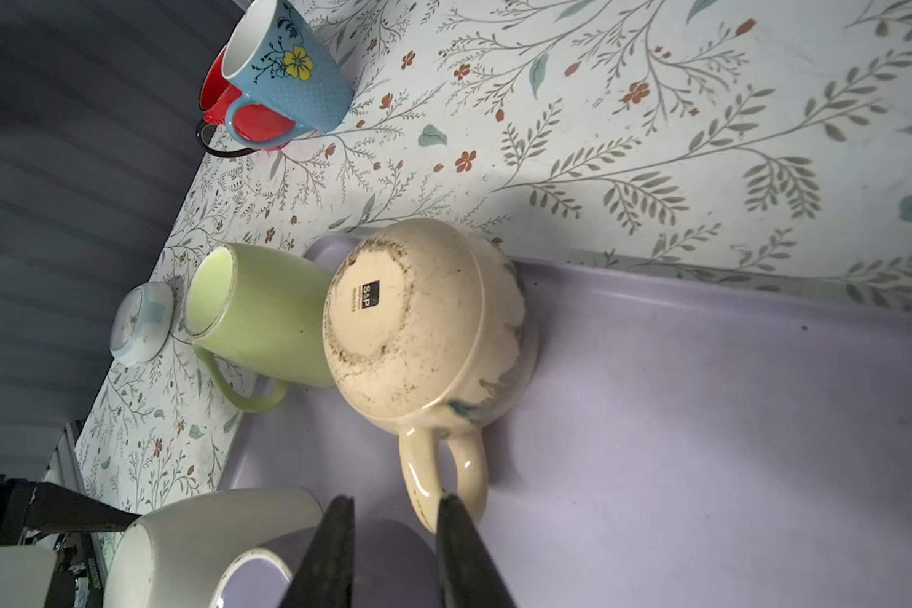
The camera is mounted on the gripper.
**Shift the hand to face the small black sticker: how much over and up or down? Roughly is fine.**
left by 1 cm, up by 0 cm

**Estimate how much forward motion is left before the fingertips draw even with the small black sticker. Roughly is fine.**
10 cm

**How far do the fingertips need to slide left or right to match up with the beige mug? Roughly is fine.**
right by 1 cm

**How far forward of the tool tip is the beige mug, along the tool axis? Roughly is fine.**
7 cm

